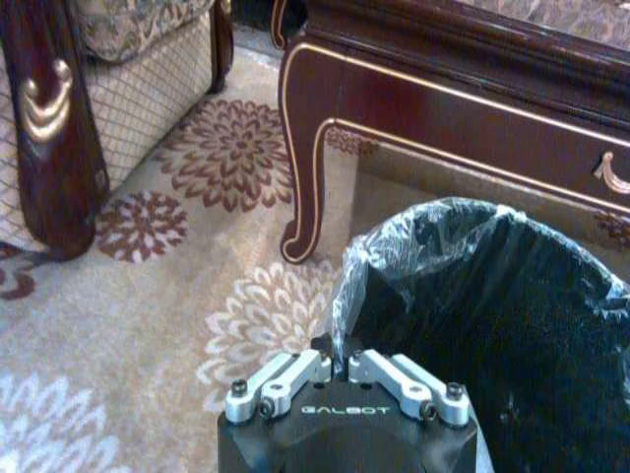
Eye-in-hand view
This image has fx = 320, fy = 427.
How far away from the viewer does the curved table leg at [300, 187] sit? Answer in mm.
About 705 mm
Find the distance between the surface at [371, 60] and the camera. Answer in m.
About 0.57 m
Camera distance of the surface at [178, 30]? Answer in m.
About 0.92 m
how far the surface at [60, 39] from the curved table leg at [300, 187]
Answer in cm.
About 47 cm
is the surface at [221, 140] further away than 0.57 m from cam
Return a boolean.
True
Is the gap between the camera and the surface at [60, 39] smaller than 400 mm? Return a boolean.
False
